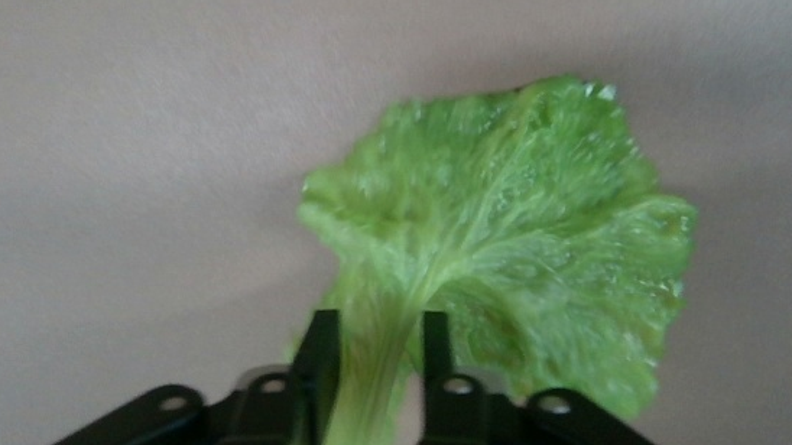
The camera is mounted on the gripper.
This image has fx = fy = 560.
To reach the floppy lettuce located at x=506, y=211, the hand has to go right.
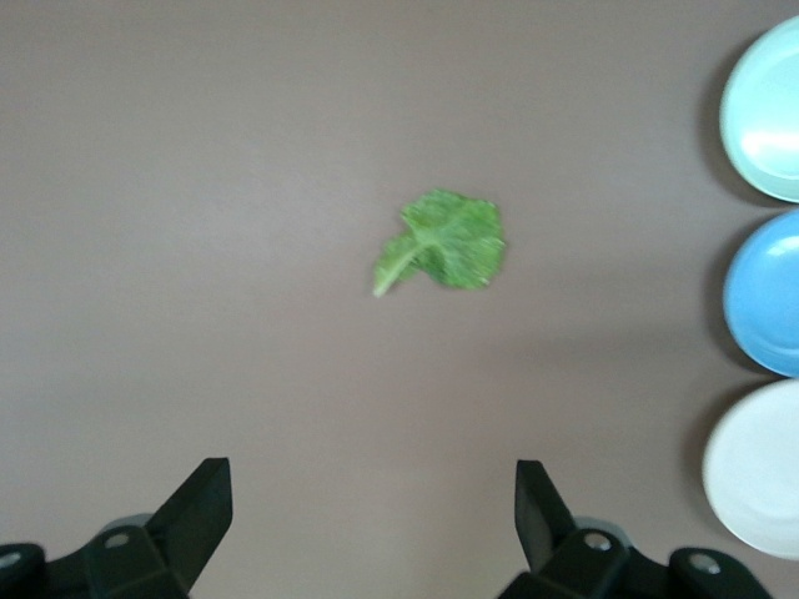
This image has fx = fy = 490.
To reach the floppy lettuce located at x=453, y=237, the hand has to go right.
